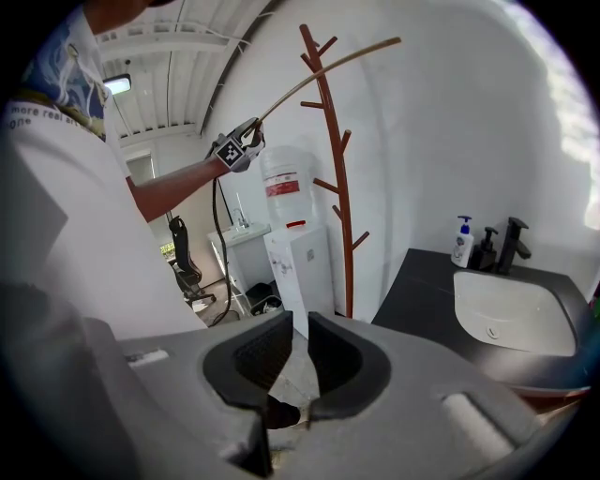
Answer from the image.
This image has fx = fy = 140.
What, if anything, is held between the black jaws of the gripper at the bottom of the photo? Nothing
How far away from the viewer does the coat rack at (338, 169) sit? ~0.403 meters.
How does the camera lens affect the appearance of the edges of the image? The wide-angle lens curves the scene and leaves the corners dark.
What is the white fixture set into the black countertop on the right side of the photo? A sink basin
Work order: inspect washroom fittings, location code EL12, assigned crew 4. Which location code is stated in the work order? EL12
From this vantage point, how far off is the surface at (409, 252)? ~0.509 meters.
